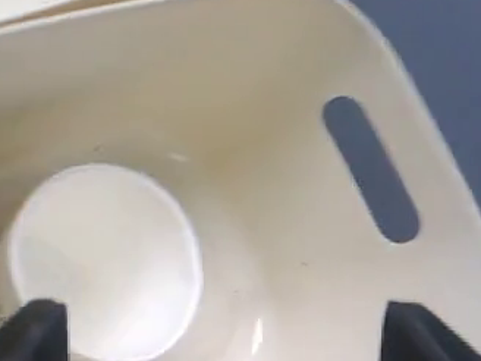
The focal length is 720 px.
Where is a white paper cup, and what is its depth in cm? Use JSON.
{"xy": [96, 263], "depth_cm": 24.9}
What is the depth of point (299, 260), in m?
0.381
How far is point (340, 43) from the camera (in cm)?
32.2
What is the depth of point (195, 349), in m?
0.368
